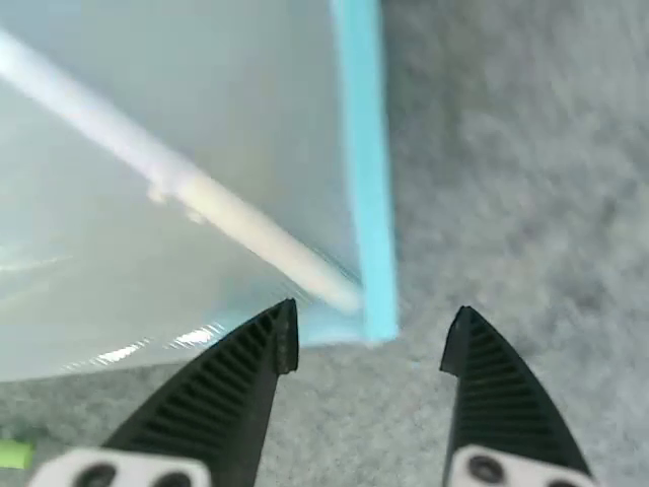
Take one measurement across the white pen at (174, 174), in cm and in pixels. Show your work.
Actual size ≈ 1.7 cm
Edge pixels: (155, 201), (186, 159)
Size in the image = sqrt((186 - 155)^2 + (201 - 159)^2) = 52 px
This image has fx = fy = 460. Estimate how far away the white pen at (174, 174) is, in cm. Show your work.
Depth = focal length * actual size / size in the image = 460 * 1.7 / 52 = 15.0 cm
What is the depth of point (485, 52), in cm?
14.3
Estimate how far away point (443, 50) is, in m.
0.142
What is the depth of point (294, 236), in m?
0.156
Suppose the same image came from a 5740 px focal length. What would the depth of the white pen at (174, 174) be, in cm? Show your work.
Depth = focal length * actual size / size in the image = 5740 * 1.7 / 52 = 187.7 cm
